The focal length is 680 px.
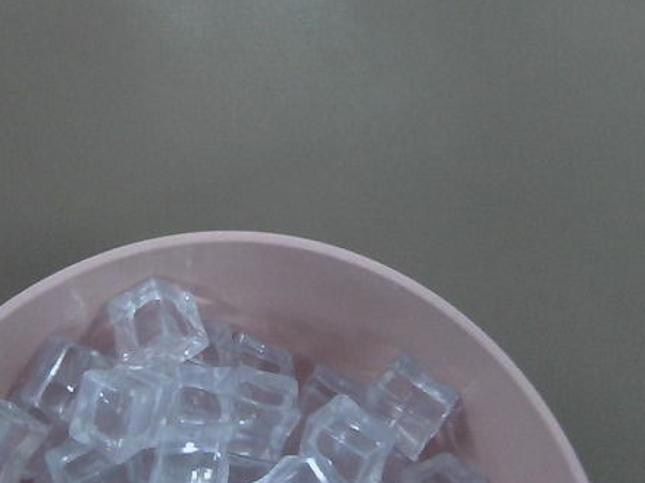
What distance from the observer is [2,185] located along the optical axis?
0.286 m

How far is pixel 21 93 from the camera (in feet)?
0.991

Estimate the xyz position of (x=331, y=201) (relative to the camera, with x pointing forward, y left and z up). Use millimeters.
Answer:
(308, -4, 18)

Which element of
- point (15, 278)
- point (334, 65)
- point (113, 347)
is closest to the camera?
point (113, 347)

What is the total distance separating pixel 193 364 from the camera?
0.673 feet

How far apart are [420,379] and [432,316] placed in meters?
0.021

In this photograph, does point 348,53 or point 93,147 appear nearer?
point 93,147

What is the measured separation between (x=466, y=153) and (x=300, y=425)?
0.168 m

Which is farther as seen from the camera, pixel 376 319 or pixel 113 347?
pixel 376 319

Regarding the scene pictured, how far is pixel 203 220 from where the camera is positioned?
0.295 meters

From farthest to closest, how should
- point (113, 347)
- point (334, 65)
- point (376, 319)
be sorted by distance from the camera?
1. point (334, 65)
2. point (376, 319)
3. point (113, 347)

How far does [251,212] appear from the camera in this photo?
0.985 ft

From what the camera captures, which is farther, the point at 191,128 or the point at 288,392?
the point at 191,128

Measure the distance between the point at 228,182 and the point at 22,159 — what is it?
0.090 m

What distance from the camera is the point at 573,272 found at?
1.037 feet

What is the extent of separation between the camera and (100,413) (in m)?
0.193

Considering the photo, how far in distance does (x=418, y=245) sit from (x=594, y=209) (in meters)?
0.089

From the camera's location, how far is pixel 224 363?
0.214 metres

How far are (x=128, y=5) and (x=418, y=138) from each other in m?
0.155

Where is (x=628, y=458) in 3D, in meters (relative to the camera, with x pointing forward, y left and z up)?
(0.291, -0.126, -0.090)

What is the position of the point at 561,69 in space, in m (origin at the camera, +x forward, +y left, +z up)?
(0.354, -0.121, 0.087)

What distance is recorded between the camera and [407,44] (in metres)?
0.344
